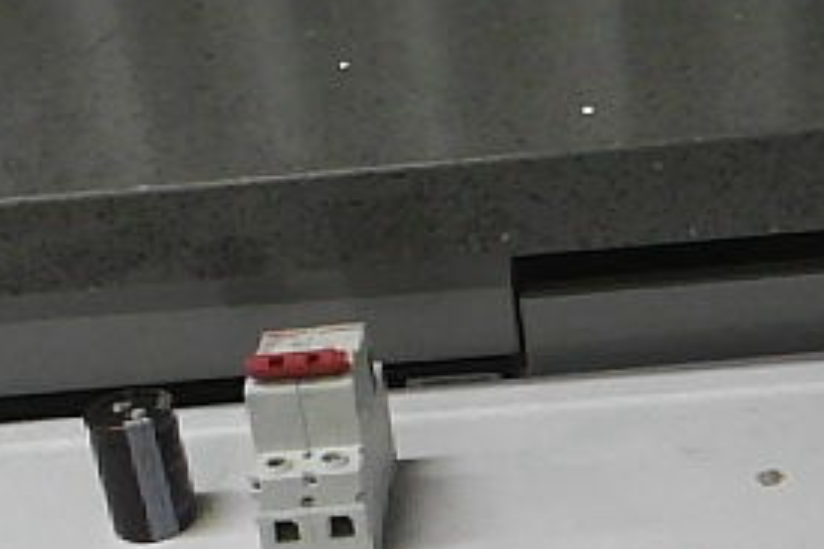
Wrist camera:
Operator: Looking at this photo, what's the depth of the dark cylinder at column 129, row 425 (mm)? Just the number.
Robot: 487
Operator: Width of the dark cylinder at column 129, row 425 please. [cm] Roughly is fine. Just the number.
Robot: 3
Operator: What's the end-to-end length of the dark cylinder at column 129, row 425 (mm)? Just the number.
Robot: 51
